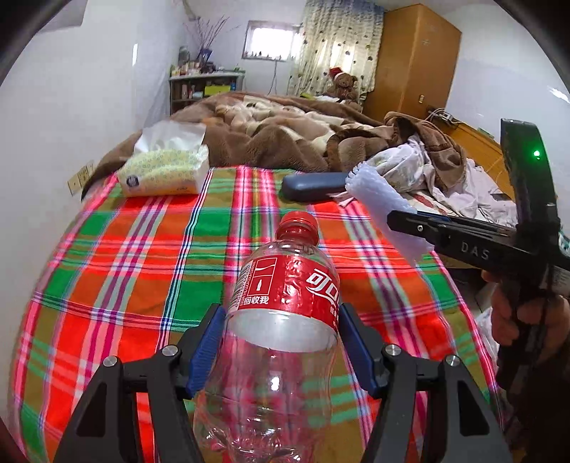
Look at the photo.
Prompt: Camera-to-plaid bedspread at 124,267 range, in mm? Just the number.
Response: 192

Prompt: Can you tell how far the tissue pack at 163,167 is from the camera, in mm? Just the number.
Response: 267

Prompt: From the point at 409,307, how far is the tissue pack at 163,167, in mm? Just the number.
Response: 367

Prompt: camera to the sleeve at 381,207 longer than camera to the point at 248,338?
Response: yes

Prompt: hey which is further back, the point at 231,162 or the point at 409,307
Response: point at 231,162

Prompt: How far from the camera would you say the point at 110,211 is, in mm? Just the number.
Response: 251

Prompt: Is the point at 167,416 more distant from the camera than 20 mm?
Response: yes

